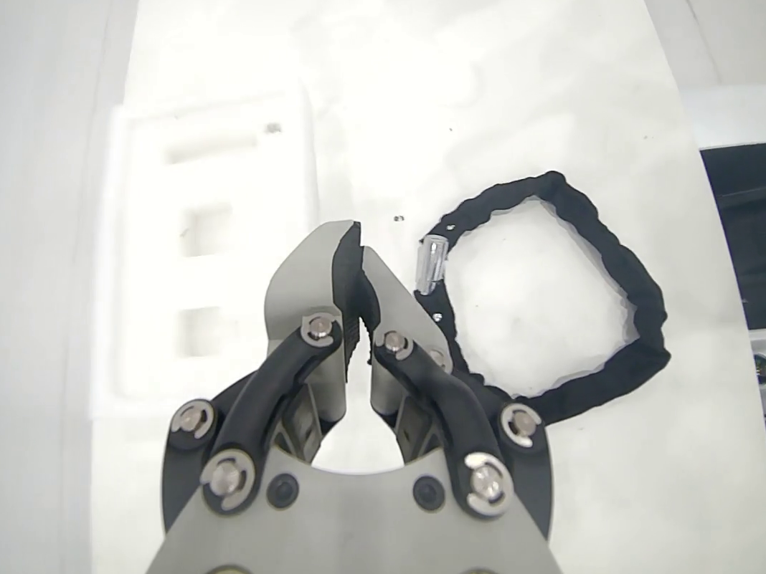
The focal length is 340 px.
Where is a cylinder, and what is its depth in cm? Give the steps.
Location: (433, 264)
Edge pixels: (429, 294), (434, 234)
Size in the image = √((434 - 429)² + (294 - 234)²) = 60 px
True size ≈ 4.8 cm
Distance from the camera = focal length · true size / size in the image = 340 · 4.8 / 60 = 27.2 cm
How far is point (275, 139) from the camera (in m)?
0.32
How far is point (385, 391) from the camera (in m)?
0.09
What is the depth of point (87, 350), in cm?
92.9
